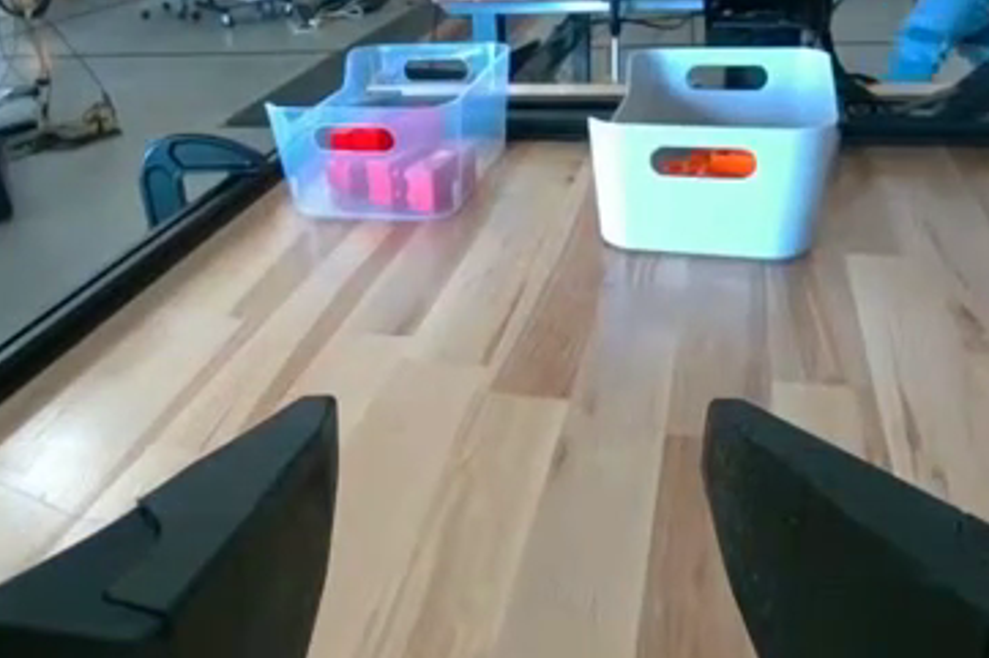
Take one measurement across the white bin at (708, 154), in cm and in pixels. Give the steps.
True size: about 13.0 cm
Edge pixels: (594, 154), (834, 154)
Apparent size = 834 - 594 = 240 px
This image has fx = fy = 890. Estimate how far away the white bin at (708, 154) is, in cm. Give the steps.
Depth = focal length * true size / apparent size = 890 * 13.0 / 240 = 48.2 cm
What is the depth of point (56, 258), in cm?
275.9
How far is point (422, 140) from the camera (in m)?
0.576
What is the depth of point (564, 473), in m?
0.348
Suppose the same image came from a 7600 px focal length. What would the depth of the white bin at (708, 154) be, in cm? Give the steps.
Depth = focal length * true size / apparent size = 7600 * 13.0 / 240 = 411.7 cm
